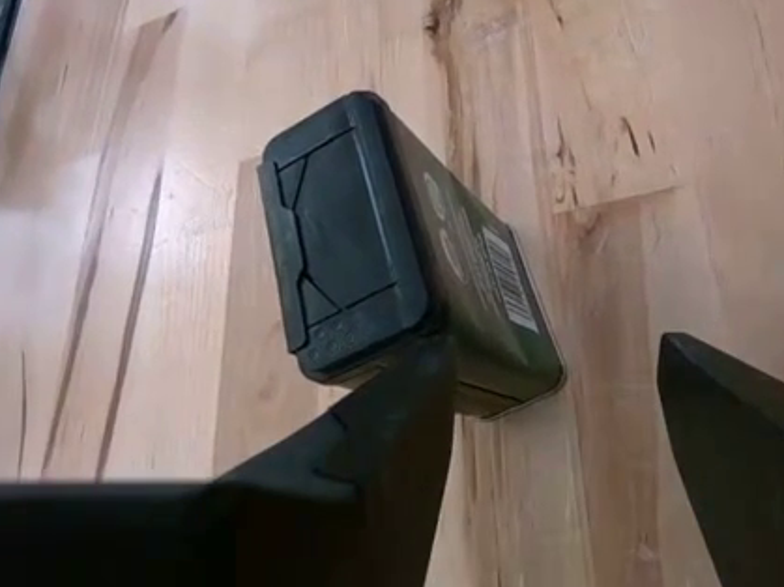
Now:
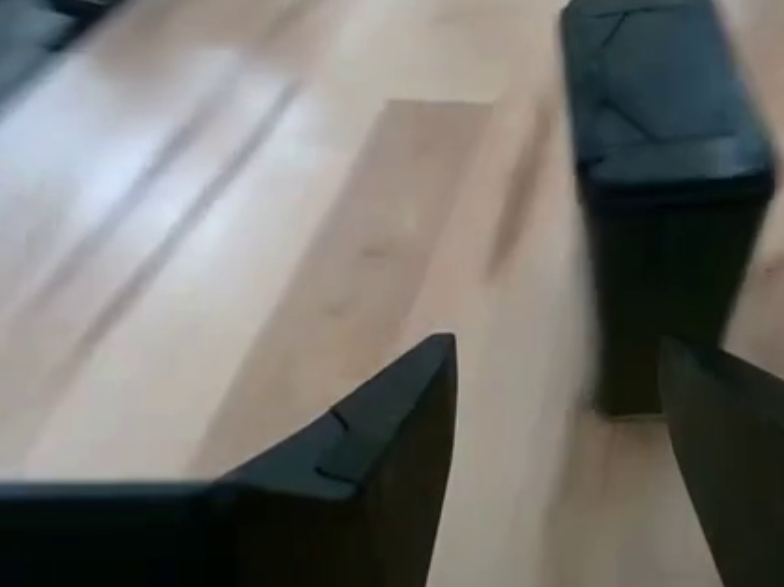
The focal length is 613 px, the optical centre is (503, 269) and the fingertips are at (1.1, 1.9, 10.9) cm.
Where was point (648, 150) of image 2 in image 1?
[341, 319]
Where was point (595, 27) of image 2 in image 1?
[286, 181]
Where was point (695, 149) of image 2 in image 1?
[376, 305]
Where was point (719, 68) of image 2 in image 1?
[382, 205]
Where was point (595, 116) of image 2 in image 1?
[299, 293]
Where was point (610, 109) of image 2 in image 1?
[308, 282]
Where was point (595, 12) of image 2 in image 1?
[285, 160]
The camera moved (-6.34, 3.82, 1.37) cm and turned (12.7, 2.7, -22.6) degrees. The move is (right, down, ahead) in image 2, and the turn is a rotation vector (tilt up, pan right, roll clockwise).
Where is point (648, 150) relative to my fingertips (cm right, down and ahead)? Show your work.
Match in image 1: (341, 319)
Lens distortion: small
Without the rotation = (341, 319) rotated by (-12.7, -2.7, 22.6) degrees = (270, 382)
Shift in x = 270 - 648 = -378 px
Pixels from centre = 270 - 503 = -233 px
Depth = (focal length · move right - pixels from centre · move ahead) / shift = (613 · (-6.34) - (-233) · 1.37) / (-378) = (-3886.42 - (-319.21)) / (-378) = -3567.21 / (-378) = 9.4 cm
Right of the camera = (x - centre x) · depth / focal length = (648 - 503) · 9.4 / 613 = 2.2 cm
Down from the camera = (y - centre y) · depth / focal length = (150 - 269) · 9.4 / 613 = -1.8 cm
From the fingertips = (right, down, depth) - fingertips = (2.2, -1.8, 9.4) - (1.1, 1.9, 10.9) = (1.1, -3.7, -1.5) cm
Between the fingers? no
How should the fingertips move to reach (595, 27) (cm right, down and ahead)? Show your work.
Match in image 1: (286, 181)
Lens distortion: small
Without the rotation = (286, 181) rotated by (-12.7, -2.7, 22.6) degrees = (283, 232)
Shift in x = 283 - 595 = -312 px
Pixels from centre = 283 - 503 = -220 px
Depth = (focal length · move right - pixels from centre · move ahead) / shift = (613 · (-6.34) - (-220) · 1.37) / (-312) = (-3886.42 - (-301.4)) / (-312) = -3585.02 / (-312) = 11.5 cm
Right of the camera = (x - centre x) · depth / focal length = (595 - 503) · 11.5 / 613 = 1.7 cm
Down from the camera = (y - centre y) · depth / focal length = (27 - 269) · 11.5 / 613 = -4.5 cm
From the fingertips = (right, down, depth) - fingertips = (1.7, -4.5, 11.5) - (1.1, 1.9, 10.9) = (0.6, -6.4, 0.6) cm
Between the fingers? no
